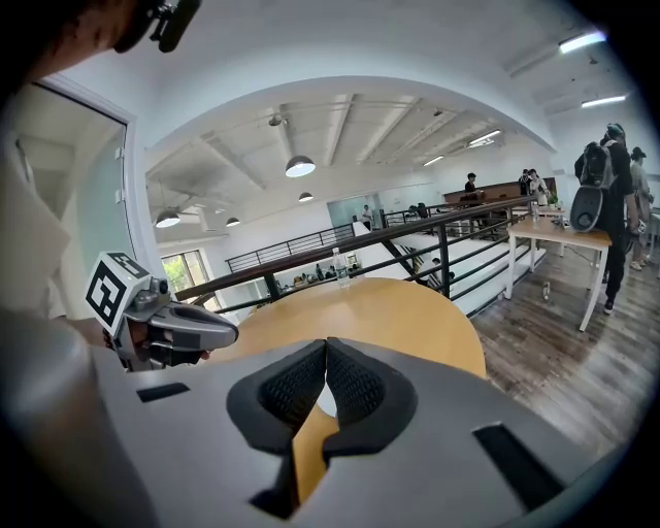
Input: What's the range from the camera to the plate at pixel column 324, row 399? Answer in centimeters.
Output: about 28.5 centimeters
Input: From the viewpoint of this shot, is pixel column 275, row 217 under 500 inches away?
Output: yep
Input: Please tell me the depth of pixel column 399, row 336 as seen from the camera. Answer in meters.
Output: about 0.425 meters
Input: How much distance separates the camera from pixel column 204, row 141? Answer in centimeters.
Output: about 206.9 centimeters
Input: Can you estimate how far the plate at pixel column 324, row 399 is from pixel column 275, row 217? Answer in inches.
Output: about 268.1 inches
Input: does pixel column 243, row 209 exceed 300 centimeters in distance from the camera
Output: yep
